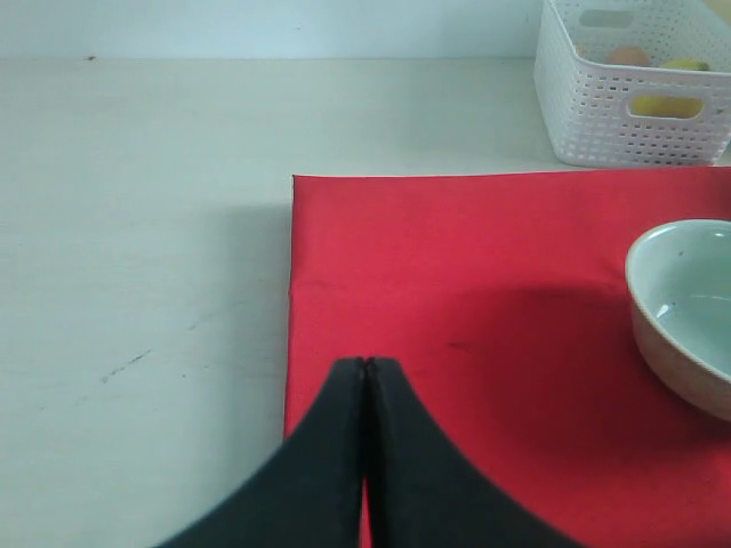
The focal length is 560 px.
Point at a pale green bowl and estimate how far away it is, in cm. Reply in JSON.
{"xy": [684, 308], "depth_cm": 31.6}
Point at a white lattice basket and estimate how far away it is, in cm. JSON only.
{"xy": [640, 93], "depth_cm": 42.2}
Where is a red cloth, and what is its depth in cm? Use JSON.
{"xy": [480, 341], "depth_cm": 31.2}
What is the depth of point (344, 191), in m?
0.396
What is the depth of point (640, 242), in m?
0.284
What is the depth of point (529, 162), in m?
0.483
